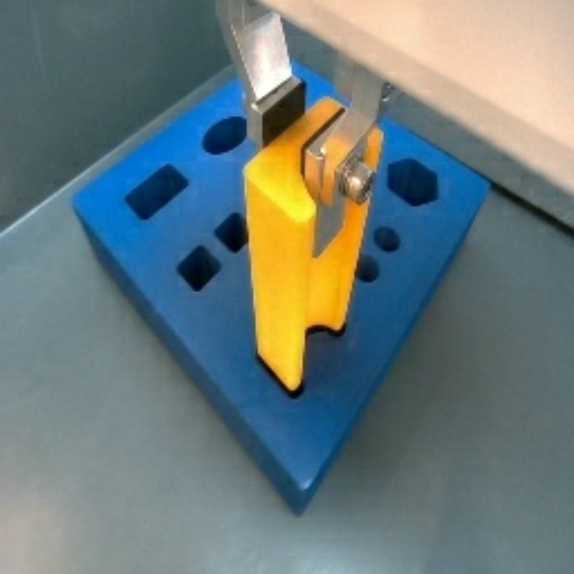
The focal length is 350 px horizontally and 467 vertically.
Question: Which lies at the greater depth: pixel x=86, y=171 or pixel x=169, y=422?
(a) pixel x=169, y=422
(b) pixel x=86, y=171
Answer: (b)

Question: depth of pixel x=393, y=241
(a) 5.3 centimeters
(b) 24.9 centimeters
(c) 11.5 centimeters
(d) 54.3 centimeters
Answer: (b)

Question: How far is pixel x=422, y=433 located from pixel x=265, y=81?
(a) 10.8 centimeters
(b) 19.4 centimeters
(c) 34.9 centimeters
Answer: (b)

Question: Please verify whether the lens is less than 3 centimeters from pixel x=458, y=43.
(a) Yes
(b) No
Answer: (b)

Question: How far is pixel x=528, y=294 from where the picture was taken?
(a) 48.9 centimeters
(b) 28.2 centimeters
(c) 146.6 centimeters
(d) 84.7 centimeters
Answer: (b)

